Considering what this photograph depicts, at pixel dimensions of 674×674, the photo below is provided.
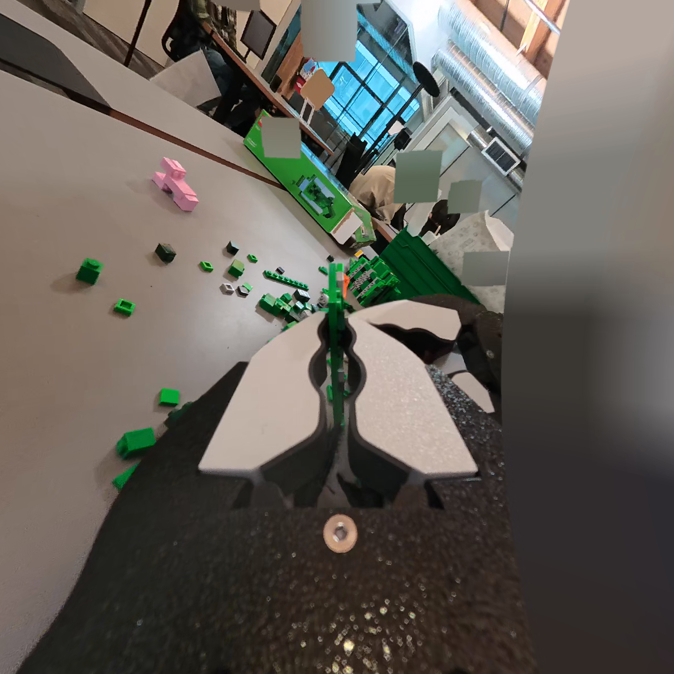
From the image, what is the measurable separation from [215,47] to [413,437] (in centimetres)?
323.2

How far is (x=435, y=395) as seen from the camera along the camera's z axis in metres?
0.083

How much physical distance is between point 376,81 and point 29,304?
6.557 metres

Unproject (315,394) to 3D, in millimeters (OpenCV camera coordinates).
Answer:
(-6, 17, 83)

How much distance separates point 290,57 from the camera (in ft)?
9.450

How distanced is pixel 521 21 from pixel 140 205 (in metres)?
5.705

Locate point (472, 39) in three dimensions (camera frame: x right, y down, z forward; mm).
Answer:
(1781, -3910, 3712)

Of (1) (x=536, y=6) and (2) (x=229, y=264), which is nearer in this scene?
(2) (x=229, y=264)

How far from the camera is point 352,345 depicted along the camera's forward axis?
0.104 meters

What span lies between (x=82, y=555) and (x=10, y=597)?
0.050ft

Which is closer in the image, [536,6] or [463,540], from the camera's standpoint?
[463,540]

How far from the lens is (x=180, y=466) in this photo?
6.4 cm

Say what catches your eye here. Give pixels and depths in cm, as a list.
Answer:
- grey desk [91,365]: 12.6 cm

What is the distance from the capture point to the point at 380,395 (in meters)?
0.083

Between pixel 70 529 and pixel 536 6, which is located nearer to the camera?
pixel 70 529

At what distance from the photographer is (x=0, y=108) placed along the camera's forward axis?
0.185 metres

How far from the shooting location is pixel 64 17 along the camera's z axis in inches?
87.65

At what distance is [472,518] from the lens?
0.181ft
